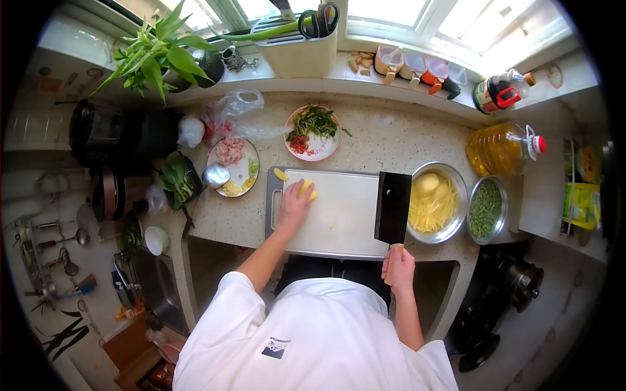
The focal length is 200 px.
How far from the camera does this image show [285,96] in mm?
605

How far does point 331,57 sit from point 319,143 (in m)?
0.282

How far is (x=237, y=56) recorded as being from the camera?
0.454 metres

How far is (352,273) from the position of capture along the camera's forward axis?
2.036 feet

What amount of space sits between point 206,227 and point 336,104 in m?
0.659

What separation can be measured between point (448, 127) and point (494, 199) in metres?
0.337

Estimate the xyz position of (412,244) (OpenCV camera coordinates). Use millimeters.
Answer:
(373, 189, 631)

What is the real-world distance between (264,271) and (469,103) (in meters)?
0.781

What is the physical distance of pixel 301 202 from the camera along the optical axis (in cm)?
59.1

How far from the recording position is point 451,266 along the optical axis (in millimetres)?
768

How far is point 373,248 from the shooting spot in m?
0.636

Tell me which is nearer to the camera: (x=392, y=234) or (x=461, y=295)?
(x=392, y=234)

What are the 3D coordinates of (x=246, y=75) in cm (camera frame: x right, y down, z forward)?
(-18.0, -34.2, 50.9)

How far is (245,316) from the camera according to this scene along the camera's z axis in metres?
0.284

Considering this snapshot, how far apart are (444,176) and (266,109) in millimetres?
648

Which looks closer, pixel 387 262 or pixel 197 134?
pixel 387 262

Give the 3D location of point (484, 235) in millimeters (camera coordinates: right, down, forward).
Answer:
(692, 172, 545)

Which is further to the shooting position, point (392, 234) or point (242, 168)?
point (242, 168)

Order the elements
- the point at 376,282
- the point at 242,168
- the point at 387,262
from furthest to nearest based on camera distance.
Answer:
the point at 242,168, the point at 376,282, the point at 387,262

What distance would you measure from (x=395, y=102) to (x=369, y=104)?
8.9 cm

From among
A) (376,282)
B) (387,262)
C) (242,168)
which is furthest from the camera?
(242,168)

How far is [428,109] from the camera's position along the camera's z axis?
551 mm

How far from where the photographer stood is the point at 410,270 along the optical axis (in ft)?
1.366
